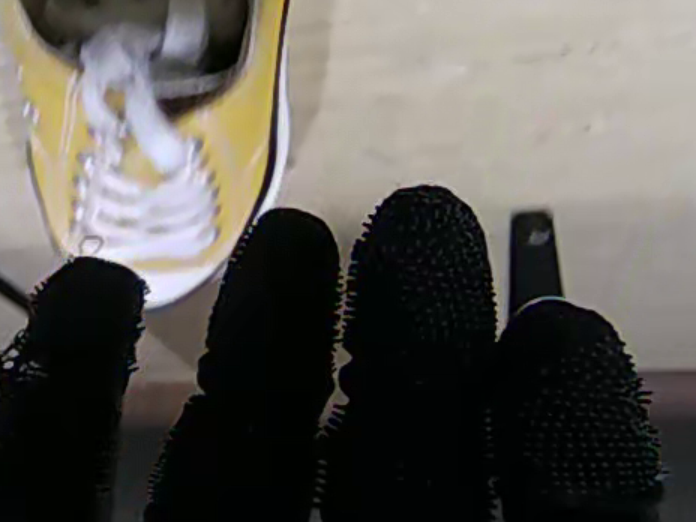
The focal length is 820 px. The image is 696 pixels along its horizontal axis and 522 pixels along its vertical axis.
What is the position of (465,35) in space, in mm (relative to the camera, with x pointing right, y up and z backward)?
(33, 68, -255)

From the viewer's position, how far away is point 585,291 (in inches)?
17.46

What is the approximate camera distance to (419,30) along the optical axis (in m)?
0.25

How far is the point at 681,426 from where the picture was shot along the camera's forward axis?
0.54 m

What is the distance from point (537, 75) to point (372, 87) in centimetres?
5.0

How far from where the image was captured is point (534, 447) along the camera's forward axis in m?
0.10

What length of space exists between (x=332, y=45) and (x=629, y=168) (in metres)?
0.13

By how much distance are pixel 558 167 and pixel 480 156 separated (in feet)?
0.10

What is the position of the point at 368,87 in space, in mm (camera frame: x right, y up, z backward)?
(6, 58, -279)

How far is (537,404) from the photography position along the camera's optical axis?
0.331 ft

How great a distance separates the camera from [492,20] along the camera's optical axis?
24.8cm

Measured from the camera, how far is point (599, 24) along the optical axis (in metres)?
0.25

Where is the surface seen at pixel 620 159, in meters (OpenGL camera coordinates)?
(0.094, 0.038, -0.326)

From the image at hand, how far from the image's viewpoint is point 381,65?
267mm

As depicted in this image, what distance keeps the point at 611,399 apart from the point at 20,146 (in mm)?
266

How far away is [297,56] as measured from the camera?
0.857ft
